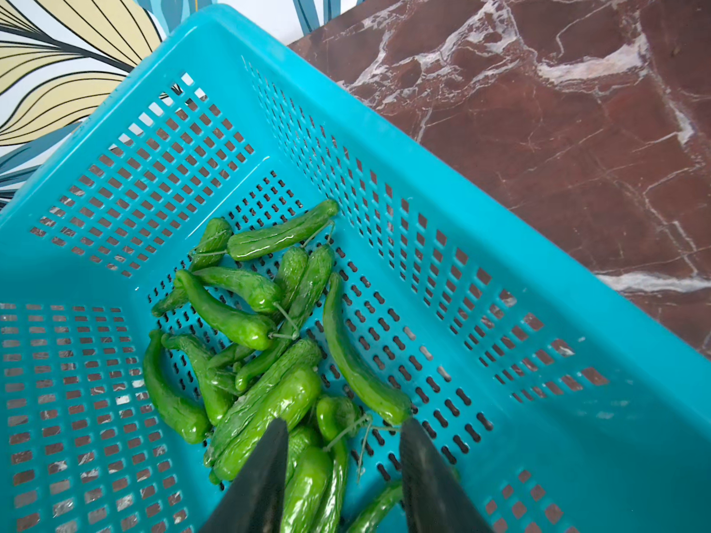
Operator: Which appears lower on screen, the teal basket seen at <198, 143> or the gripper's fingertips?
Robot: the gripper's fingertips
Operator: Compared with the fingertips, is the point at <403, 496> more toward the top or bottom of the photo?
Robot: bottom
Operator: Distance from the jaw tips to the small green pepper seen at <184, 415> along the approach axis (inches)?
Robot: approx. 3.2in
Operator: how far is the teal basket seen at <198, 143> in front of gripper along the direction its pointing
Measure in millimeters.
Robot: approx. 217mm
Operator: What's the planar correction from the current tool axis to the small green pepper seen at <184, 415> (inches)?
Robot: 4.5in to the left, then 3.9in down
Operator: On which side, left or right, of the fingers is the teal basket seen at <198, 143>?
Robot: left
